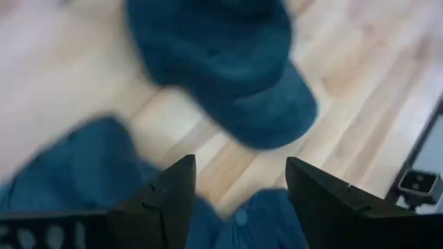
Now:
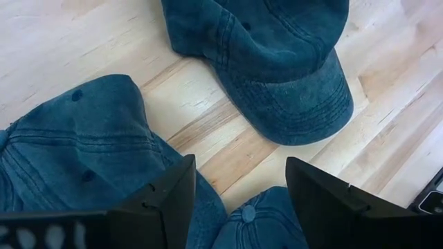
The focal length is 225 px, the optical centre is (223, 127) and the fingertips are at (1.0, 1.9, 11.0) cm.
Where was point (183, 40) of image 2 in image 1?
[159, 73]
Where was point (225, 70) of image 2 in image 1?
[200, 93]
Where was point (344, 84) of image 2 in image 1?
[305, 89]
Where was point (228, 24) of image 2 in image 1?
[194, 55]
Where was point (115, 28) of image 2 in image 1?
[101, 70]
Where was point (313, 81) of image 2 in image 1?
[277, 90]
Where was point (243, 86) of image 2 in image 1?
[218, 104]
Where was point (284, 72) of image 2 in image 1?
[249, 87]
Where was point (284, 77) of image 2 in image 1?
[251, 91]
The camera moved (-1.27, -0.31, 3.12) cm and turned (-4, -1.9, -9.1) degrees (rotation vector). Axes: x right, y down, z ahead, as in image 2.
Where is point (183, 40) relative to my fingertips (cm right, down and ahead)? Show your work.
Match in image 1: (159, 73)
Lens distortion: small
With the camera's turn undone = (159, 73) rotated by (4, 1.9, 9.1) degrees = (176, 48)
Disparity in y = 48 − 40 = 8 px, too small to triangulate
Depth ≈ 21.8 cm
Right of the camera = (x − centre x) × depth ÷ focal length = (183 − 223) × 21.8 ÷ 225 = -3.9 cm
Down from the camera = (y − centre y) × depth ÷ focal length = (40 − 127) × 21.8 ÷ 225 = -8.4 cm
Offset = (right, down, depth) − fingertips = (-3.9, -8.4, 21.8) − (1.0, 1.9, 11.0) = (-4.9, -10.3, 10.8) cm
Would the fingertips close on that exact spot? no
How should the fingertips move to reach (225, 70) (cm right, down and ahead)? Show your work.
Match in image 1: (200, 93)
Lens distortion: small
With the camera's turn undone = (200, 93) rotated by (4, 1.9, 9.1) degrees = (214, 74)
Disparity in x = 214 − 225 = -11 px
Pixels from centre = 214 − 223 = -9 px
Depth = (focal length × move right − pixels from centre × move ahead) ÷ disparity = (225 × (-1.27) − (-9) × 3.12) ÷ (-11) = (-285.75 − (-28.08)) ÷ (-11) = -257.67 ÷ (-11) = 23.4 cm
Right of the camera = (x − centre x) × depth ÷ focal length = (225 − 223) × 23.4 ÷ 225 = 0.2 cm
Down from the camera = (y − centre y) × depth ÷ focal length = (70 − 127) × 23.4 ÷ 225 = -5.9 cm
Offset = (right, down, depth) − fingertips = (0.2, -5.9, 23.4) − (1.0, 1.9, 11.0) = (-0.8, -7.8, 12.4) cm
Would the fingertips close on that exact spot? no
